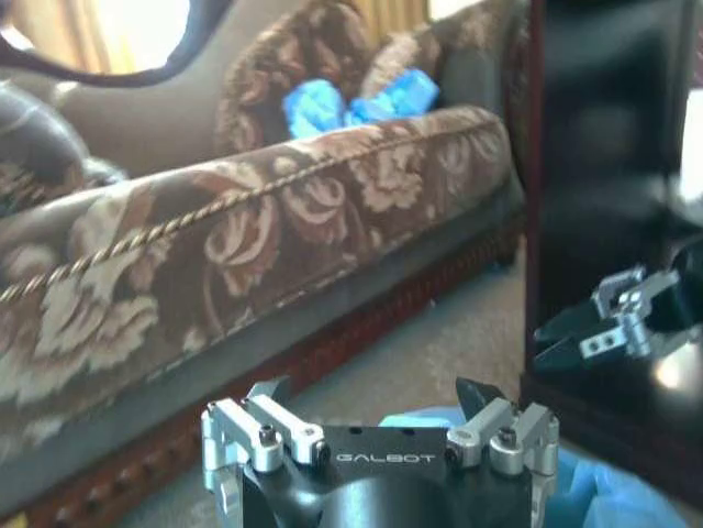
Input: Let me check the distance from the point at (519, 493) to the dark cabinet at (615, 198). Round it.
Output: About 98 cm
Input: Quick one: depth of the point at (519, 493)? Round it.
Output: About 11 cm
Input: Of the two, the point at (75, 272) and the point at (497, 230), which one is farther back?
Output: The point at (497, 230)
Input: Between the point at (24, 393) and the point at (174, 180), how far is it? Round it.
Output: About 29 cm
